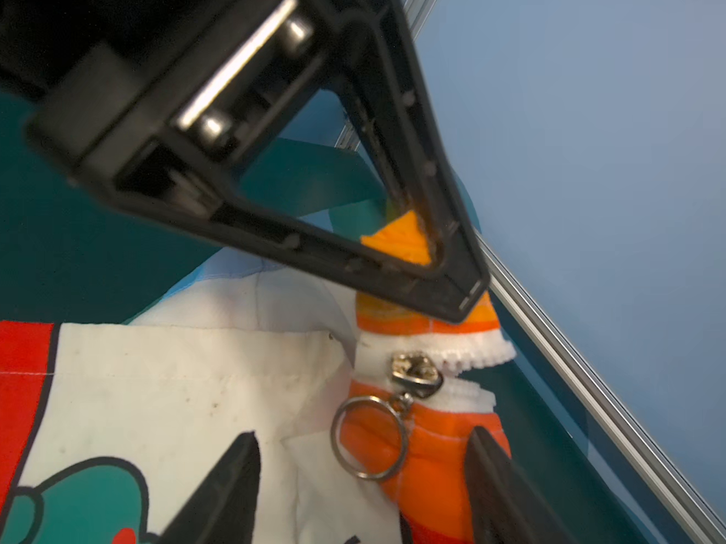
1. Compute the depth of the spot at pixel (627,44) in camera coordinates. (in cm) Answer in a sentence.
The depth of the spot at pixel (627,44) is 44 centimetres.
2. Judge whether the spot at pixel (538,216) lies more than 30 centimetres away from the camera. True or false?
True.
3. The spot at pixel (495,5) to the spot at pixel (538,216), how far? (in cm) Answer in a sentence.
The spot at pixel (495,5) and the spot at pixel (538,216) are 32 centimetres apart.
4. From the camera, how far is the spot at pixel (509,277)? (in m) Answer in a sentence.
In this image, the depth of the spot at pixel (509,277) is roughly 0.54 metres.
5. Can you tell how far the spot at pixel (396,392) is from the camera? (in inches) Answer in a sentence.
From the lens, the spot at pixel (396,392) is about 4 inches away.
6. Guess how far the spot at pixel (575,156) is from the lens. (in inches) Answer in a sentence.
From the viewpoint of this photo, the spot at pixel (575,156) is 19 inches away.
